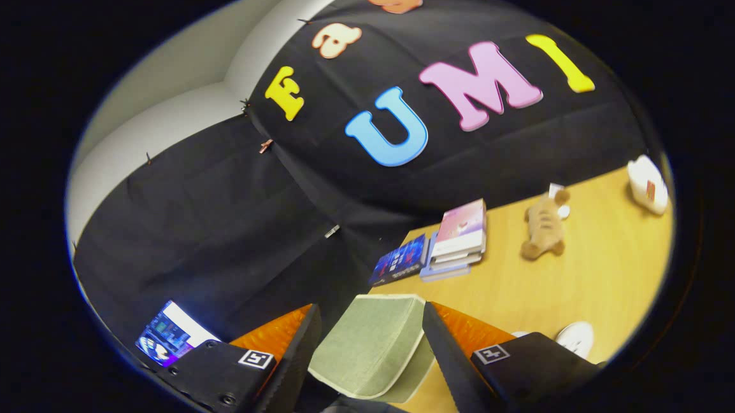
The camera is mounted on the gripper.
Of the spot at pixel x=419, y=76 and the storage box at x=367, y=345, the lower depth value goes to the storage box at x=367, y=345.
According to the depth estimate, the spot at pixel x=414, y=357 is 29 centimeters from the camera.
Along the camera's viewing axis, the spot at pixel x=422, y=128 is 77 centimeters out.
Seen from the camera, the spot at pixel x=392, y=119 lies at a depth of 81 centimeters.
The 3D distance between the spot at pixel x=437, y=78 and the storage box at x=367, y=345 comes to 93 centimeters.
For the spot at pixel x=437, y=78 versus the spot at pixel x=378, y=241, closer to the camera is the spot at pixel x=437, y=78.
